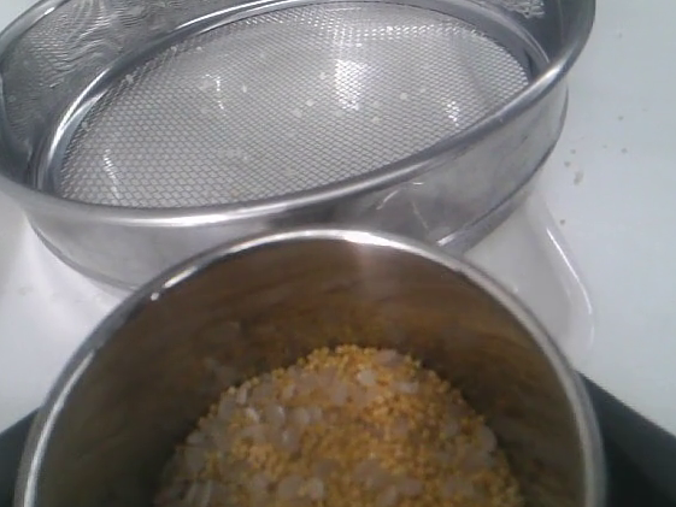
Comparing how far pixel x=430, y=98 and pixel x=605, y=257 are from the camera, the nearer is pixel x=605, y=257.
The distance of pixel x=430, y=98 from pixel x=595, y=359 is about twelve centimetres.
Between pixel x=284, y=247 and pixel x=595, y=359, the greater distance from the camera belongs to pixel x=595, y=359.
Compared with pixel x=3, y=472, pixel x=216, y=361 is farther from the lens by three centimetres.
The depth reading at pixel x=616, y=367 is sixteen centimetres.
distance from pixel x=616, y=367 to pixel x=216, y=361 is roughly eleven centimetres
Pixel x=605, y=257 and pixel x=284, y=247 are thirteen centimetres apart.
